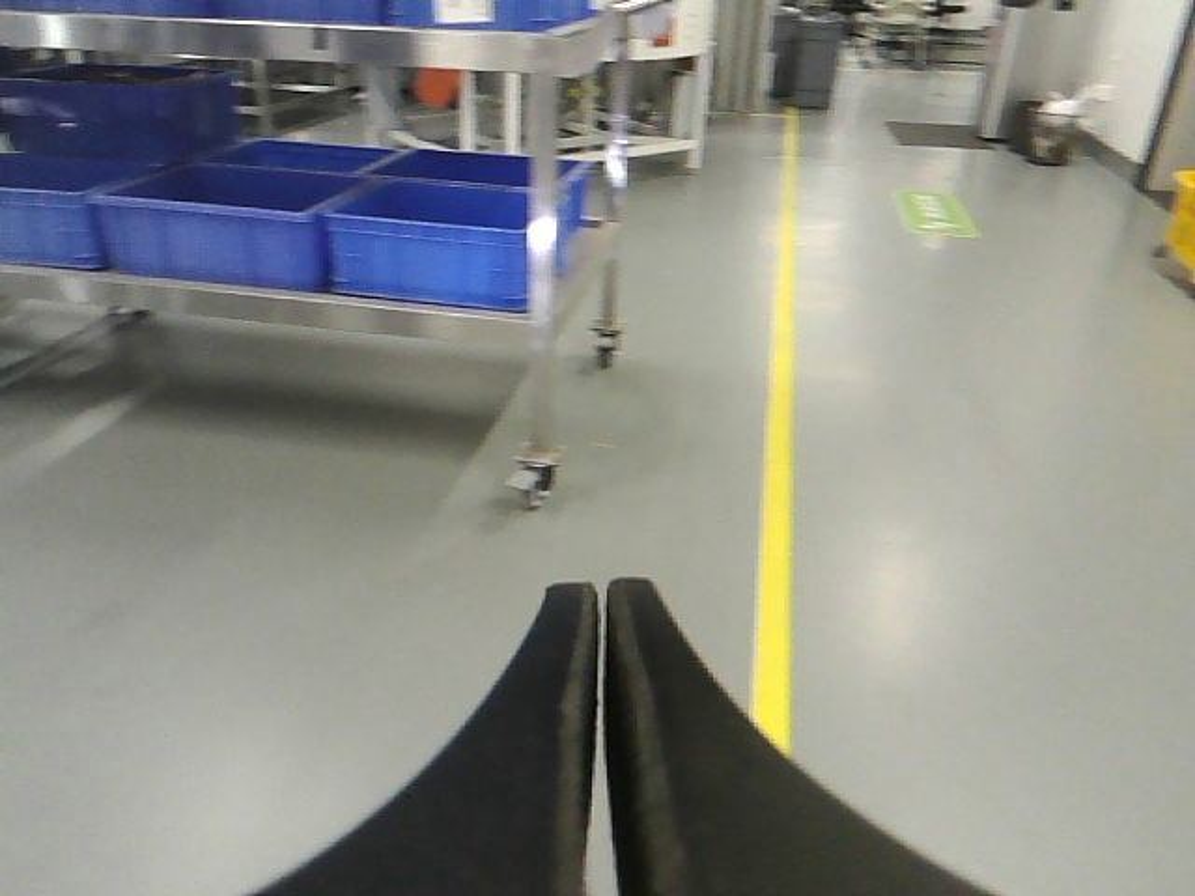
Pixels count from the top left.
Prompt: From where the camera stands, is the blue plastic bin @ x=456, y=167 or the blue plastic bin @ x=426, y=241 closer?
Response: blue plastic bin @ x=426, y=241

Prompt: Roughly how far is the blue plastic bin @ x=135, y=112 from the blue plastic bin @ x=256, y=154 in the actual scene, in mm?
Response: 279

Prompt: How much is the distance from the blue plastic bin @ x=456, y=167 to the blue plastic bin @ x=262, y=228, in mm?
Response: 626

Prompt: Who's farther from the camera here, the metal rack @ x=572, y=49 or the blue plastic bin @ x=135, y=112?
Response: blue plastic bin

